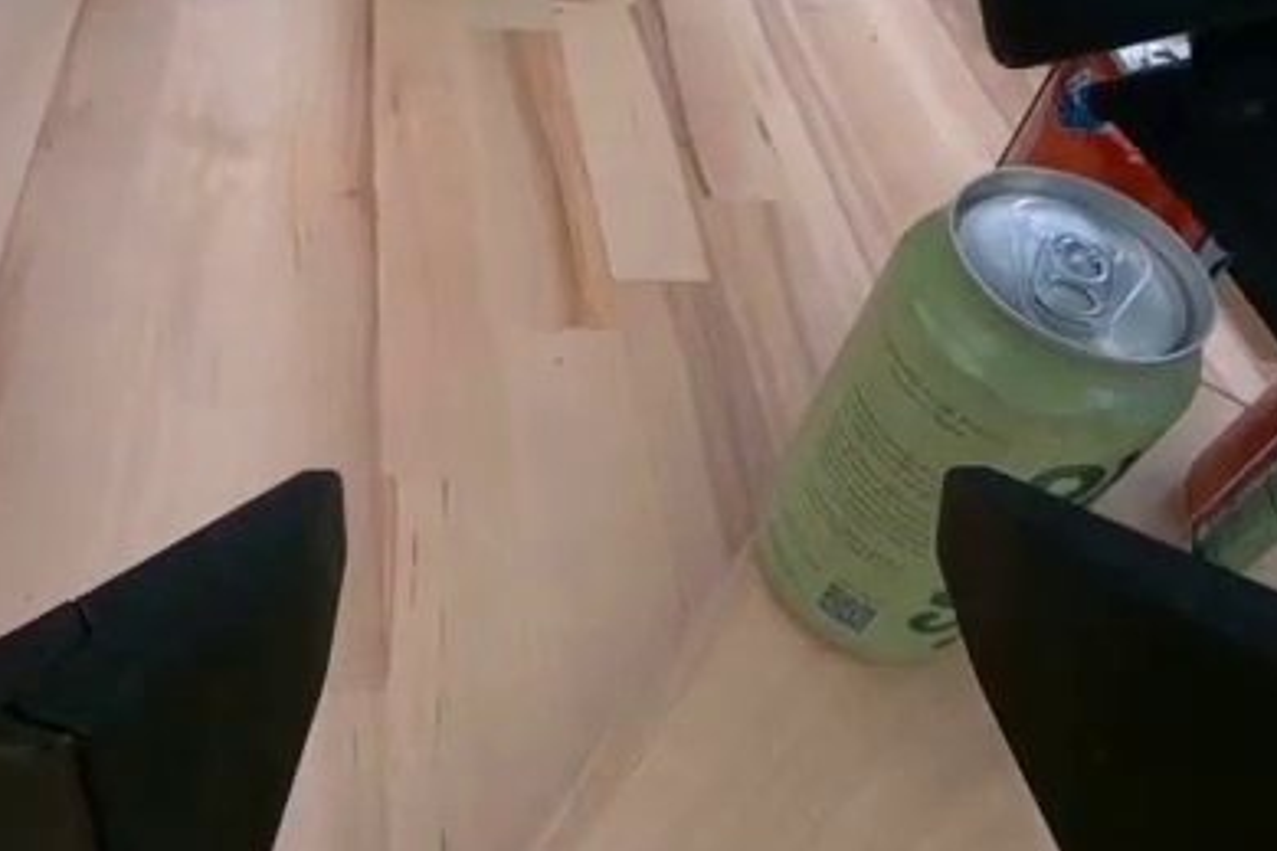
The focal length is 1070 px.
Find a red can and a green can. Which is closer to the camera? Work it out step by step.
Red can: pixel (1069, 139), depth ≈ 28.0 cm
Green can: pixel (1016, 364), depth ≈ 20.0 cm
Comparison: 20.0 < 28.0
Closer to the camera: green can
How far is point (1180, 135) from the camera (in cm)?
13.3
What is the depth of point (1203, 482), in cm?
31.6
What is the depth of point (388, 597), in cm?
32.3
